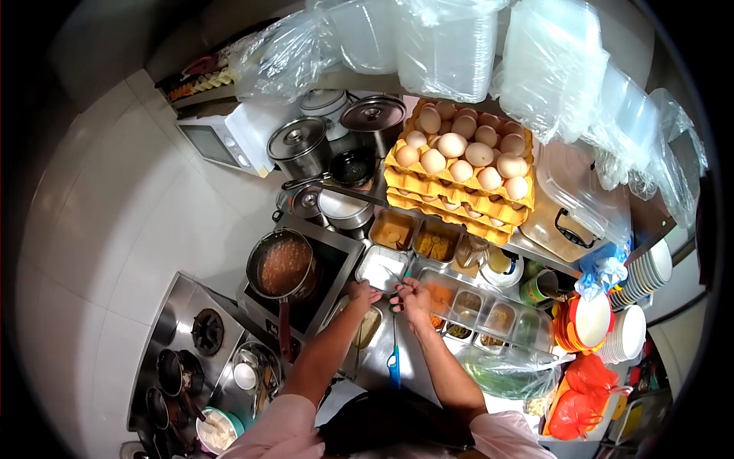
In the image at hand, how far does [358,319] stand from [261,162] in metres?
0.53

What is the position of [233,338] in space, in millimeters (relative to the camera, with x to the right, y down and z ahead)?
(-530, 459, 832)

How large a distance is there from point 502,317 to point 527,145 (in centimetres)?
59.5

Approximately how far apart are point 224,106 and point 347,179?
15.95 inches

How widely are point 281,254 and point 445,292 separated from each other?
57.6 cm

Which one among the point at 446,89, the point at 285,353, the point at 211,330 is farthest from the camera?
the point at 211,330

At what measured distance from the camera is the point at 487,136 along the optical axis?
34.0 centimetres

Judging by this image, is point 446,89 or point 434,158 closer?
point 446,89

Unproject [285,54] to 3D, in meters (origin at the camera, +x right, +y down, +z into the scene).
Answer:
(-0.119, -0.291, 0.292)

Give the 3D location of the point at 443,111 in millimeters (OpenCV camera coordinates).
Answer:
(166, -232, 390)

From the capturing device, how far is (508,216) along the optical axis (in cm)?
37.4

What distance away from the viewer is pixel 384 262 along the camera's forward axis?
79.8 centimetres

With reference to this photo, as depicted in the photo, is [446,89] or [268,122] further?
[268,122]

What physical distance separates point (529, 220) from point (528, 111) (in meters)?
0.33

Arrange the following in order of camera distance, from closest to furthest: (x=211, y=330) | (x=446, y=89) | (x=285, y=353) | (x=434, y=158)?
(x=446, y=89)
(x=434, y=158)
(x=285, y=353)
(x=211, y=330)

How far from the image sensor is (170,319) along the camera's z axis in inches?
34.26

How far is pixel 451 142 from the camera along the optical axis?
340 mm

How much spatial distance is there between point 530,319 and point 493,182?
1.963 feet

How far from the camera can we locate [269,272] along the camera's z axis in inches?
30.07

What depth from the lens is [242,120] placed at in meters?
0.52

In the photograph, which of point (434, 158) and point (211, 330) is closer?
point (434, 158)

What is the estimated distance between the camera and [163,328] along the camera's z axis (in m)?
0.84

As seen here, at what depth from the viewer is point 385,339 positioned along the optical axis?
0.74m
